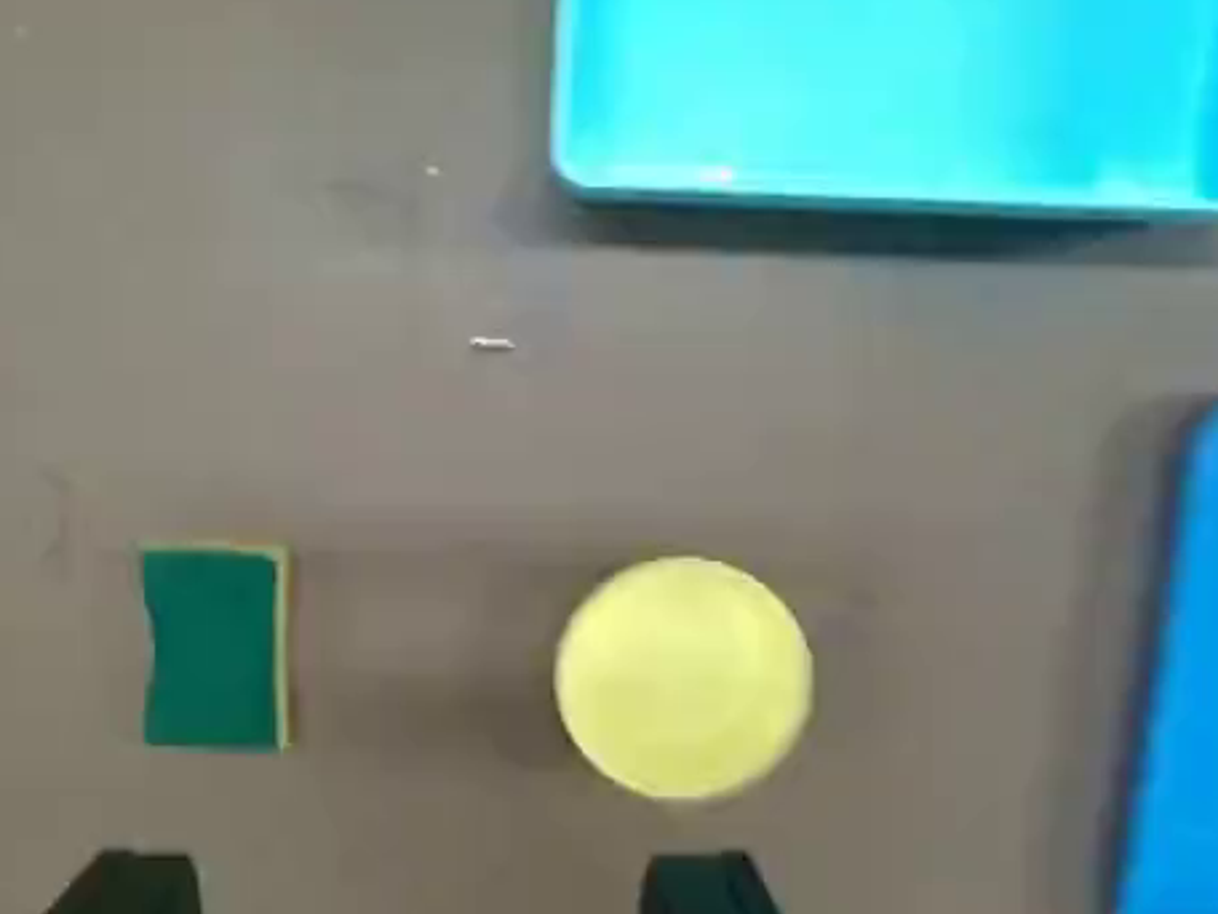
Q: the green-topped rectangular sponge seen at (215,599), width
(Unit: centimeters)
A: About 6.6 cm.
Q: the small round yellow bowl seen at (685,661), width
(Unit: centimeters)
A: About 12.1 cm.
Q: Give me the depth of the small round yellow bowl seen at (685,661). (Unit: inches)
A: Somewhere near 19.9 in.
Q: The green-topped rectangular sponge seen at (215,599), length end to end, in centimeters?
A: I'd put the green-topped rectangular sponge seen at (215,599) at 10.3 cm.
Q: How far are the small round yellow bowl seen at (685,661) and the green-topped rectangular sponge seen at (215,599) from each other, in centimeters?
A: About 23.4 cm.
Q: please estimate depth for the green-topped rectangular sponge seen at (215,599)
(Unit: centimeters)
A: The green-topped rectangular sponge seen at (215,599) sits about 51.5 cm away.
